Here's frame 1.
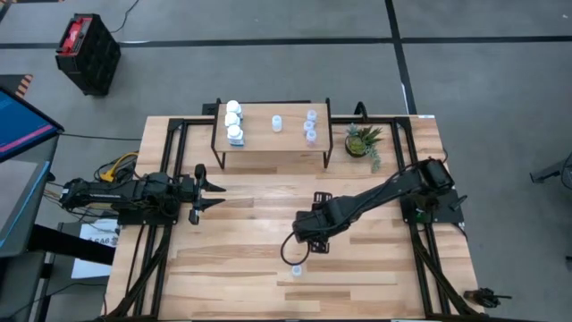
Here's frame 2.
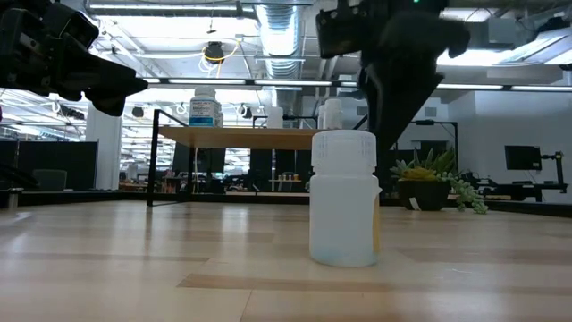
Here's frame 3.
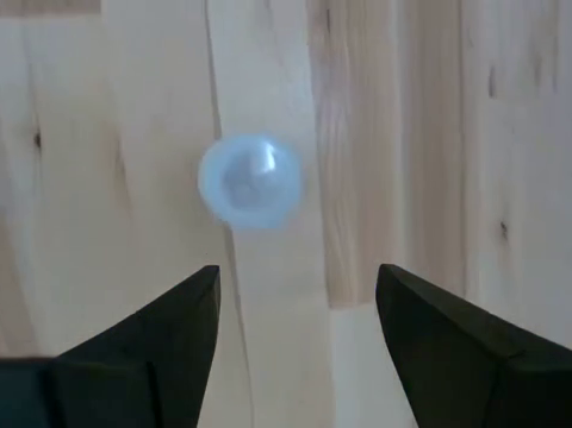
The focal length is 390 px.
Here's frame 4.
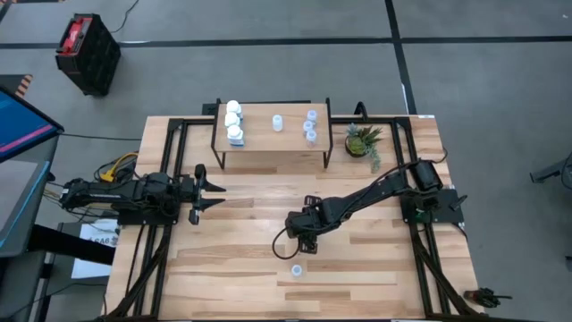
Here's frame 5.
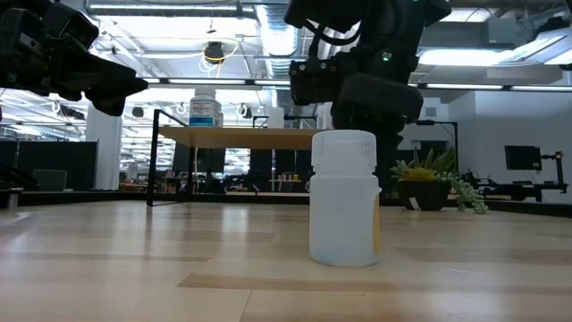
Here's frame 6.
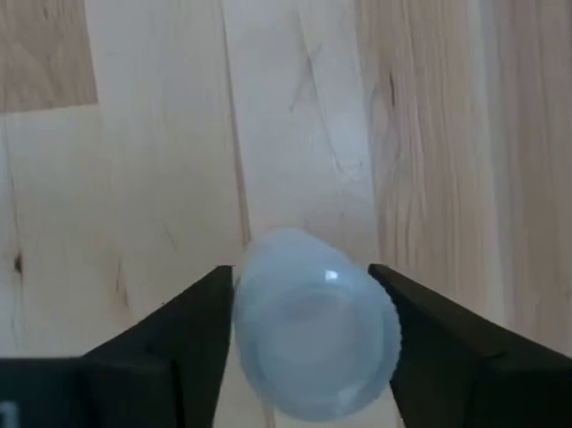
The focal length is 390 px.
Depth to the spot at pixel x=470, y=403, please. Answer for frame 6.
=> The depth is 2.4 in.
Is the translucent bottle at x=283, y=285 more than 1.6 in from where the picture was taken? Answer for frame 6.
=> Yes.
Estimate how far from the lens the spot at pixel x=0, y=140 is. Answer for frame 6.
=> Maybe 4.8 in.
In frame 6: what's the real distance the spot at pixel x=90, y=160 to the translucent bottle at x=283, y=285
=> They're about 3.4 in apart.
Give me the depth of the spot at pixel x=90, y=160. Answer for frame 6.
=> Roughly 4.9 in.
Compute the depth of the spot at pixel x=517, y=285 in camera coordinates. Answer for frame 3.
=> It's 8.9 in away.
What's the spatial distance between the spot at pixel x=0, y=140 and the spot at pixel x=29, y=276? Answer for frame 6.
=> 1.8 in or so.
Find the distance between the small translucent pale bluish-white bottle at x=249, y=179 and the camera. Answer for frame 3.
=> Roughly 4.7 in from the viewpoint.
